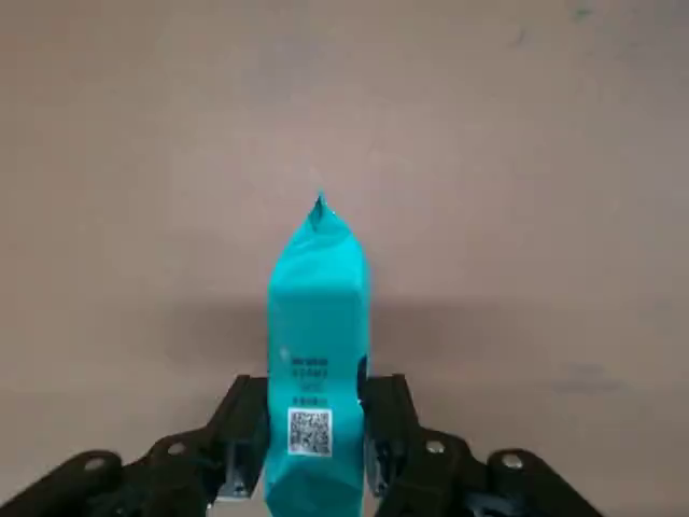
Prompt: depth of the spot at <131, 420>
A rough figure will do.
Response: It's about 21 cm away.

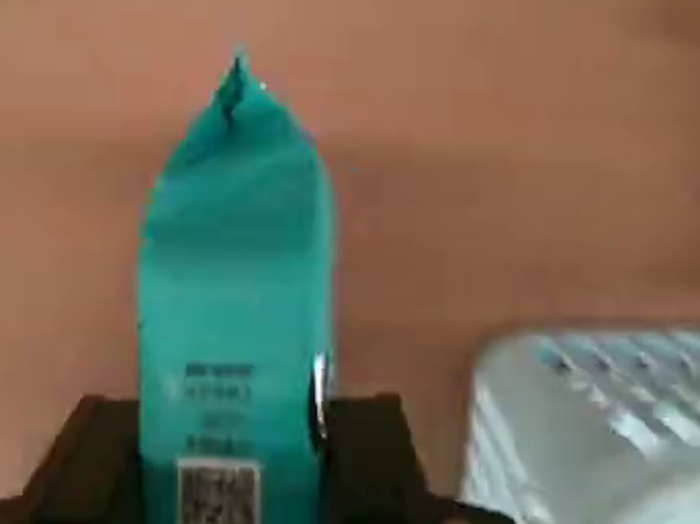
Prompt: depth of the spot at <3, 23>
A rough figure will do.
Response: It's about 33 cm away.

